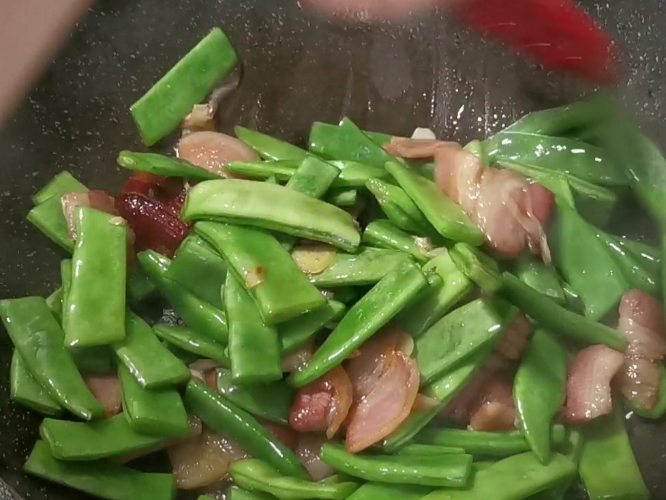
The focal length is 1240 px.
### Give the depth of the cooked bacon piece at (497, 201) relative to the camera. No need to be exact. Tell me briefly.
Its depth is about 38 centimetres.

### Depth estimate for the sliced green bean at (271, 210), please. No need to be exact. Tell me briefly.
I'd estimate 37 centimetres.

### I want to know how far the red silicone spatula is from the camera. No need to be exact. Tell me briefly.
Estimated at 39 centimetres.

